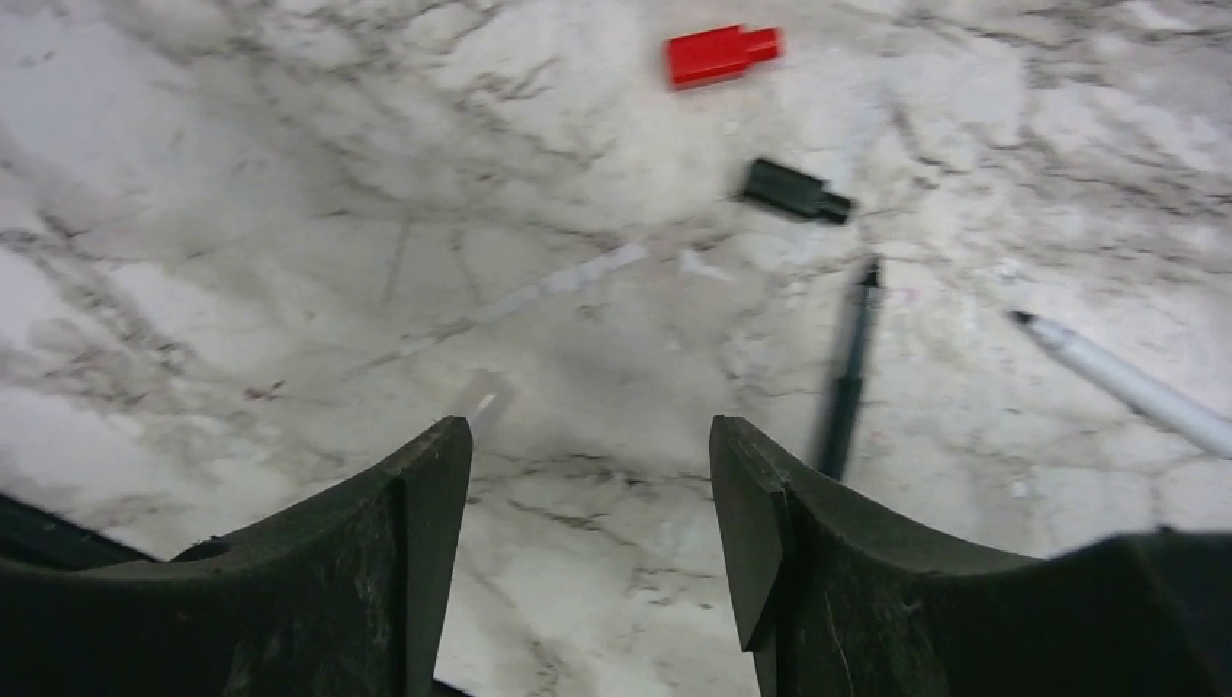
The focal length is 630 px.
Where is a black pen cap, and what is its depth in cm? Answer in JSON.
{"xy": [795, 190], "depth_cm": 18.8}
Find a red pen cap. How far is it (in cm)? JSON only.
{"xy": [721, 54], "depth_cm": 18.4}
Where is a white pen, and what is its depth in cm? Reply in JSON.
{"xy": [1126, 384], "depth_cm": 19.8}
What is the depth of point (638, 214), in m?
0.202
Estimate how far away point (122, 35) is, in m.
0.203
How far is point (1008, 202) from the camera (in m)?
0.196
